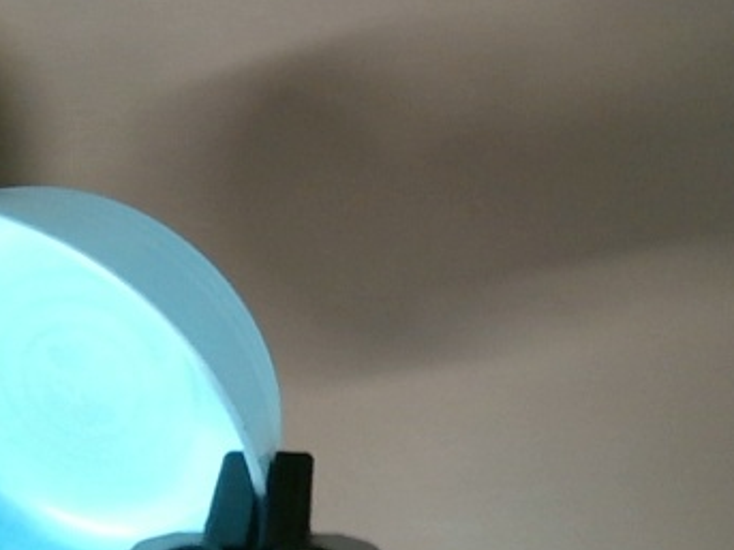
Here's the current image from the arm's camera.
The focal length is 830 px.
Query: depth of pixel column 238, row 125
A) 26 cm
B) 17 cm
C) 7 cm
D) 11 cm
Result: A
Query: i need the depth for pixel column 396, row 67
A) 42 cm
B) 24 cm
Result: B
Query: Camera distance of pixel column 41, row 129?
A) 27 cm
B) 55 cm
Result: A
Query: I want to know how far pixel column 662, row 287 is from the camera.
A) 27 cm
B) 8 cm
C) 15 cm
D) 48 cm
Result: A
